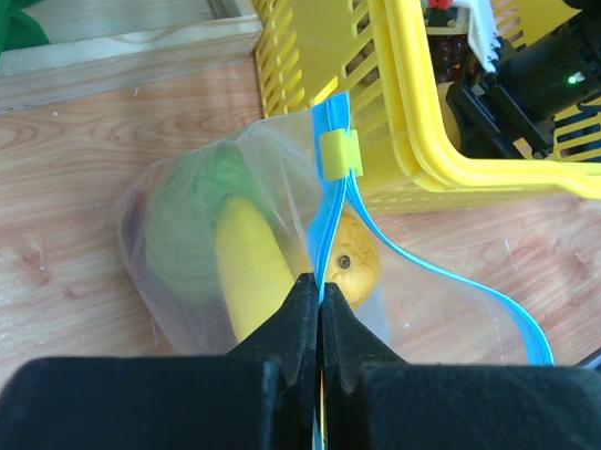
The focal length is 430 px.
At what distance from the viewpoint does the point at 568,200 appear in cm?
60.3

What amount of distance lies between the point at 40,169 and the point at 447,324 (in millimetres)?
408

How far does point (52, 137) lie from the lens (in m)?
0.337

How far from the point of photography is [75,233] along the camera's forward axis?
33.1 centimetres

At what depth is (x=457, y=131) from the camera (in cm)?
33.9

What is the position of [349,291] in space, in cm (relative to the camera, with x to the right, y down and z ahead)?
(2.5, 3.4, 21.9)

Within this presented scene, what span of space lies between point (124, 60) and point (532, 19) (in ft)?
1.324

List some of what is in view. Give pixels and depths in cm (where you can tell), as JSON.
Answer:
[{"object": "round orange-yellow fruit", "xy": [350, 268], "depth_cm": 22.2}, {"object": "banana", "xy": [250, 279], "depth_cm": 20.1}, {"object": "zipper", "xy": [337, 201], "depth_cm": 12.7}, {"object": "green melon", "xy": [198, 212]}]

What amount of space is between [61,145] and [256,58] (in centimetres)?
19.4

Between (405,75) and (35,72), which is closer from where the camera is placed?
(405,75)

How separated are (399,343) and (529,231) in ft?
0.852

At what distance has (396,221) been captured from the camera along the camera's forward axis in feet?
1.513

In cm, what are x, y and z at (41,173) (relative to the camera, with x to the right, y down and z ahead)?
(-19.3, -3.9, 32.9)

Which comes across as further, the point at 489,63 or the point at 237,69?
the point at 237,69

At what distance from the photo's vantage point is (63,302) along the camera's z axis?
1.043 ft

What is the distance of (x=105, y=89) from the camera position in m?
0.356

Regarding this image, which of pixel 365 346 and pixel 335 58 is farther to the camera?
pixel 335 58

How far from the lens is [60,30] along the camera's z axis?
1.150 feet
